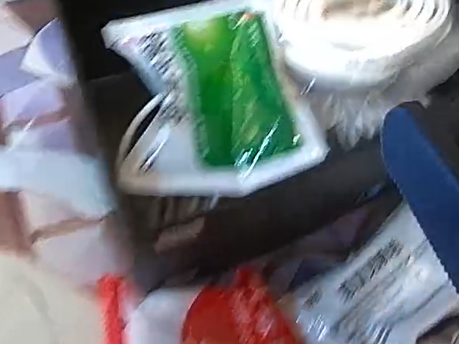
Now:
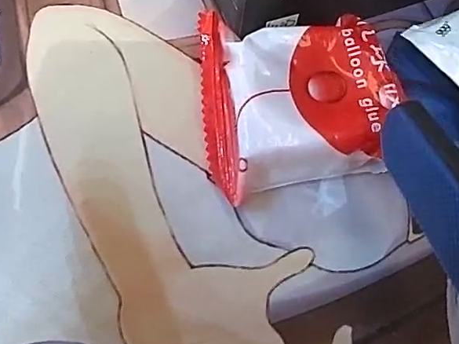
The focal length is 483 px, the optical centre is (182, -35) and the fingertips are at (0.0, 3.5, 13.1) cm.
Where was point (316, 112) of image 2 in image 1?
out of view
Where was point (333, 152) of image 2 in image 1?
out of view
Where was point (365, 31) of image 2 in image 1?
[256, 291]
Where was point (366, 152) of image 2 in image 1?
out of view
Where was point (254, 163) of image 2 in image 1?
out of view
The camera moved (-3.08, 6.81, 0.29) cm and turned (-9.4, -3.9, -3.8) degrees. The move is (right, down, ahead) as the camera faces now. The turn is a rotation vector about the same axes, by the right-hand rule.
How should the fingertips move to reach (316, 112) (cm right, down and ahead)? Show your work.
Same point in image 1: out of view, so can't triangulate
Depth ≈ 12.9 cm
Right of the camera ≈ 3.8 cm
Down from the camera ≈ 4.2 cm
From the fingertips = (right, down, depth) - fingertips = (3.8, 4.2, 12.9) - (0.0, 3.5, 13.1) = (3.8, 0.7, -0.2) cm
Between the fingers? maybe
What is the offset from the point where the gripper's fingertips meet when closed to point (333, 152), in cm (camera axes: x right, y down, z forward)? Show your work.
Same point in image 1: out of view, so can't triangulate
Depth ≈ 12.2 cm
Right of the camera ≈ 4.2 cm
Down from the camera ≈ 5.2 cm
From the fingertips = (right, down, depth) - fingertips = (4.2, 5.2, 12.2) - (0.0, 3.5, 13.1) = (4.2, 1.7, -0.9) cm
Between the fingers? maybe
